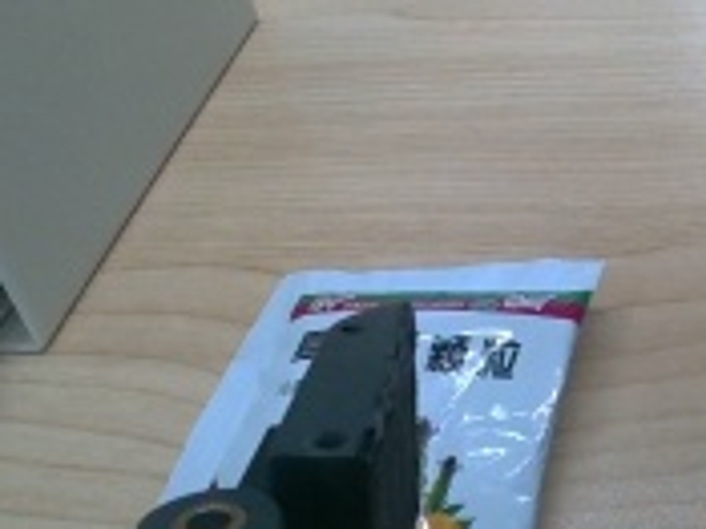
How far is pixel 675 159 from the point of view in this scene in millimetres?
180

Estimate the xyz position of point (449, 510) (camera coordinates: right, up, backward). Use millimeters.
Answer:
(15, -38, -133)

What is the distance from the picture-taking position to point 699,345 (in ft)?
0.486

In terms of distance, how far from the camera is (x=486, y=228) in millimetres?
184

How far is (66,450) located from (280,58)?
126mm

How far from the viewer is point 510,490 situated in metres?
0.132

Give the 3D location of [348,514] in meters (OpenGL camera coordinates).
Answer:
(0.000, -0.020, -0.072)

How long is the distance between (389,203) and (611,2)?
3.39 inches

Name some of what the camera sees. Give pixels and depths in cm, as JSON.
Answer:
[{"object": "sachet", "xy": [498, 446], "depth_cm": 13.7}]

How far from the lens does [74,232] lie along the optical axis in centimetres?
20.5

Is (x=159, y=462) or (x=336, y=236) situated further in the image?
(x=336, y=236)

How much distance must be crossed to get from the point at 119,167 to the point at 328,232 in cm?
5.5

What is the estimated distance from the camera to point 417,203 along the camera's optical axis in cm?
19.6

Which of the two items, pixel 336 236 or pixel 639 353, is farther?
pixel 336 236

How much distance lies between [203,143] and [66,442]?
0.089m

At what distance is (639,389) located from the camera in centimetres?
14.6

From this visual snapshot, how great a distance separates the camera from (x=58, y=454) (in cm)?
17.8

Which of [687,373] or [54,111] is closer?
[687,373]
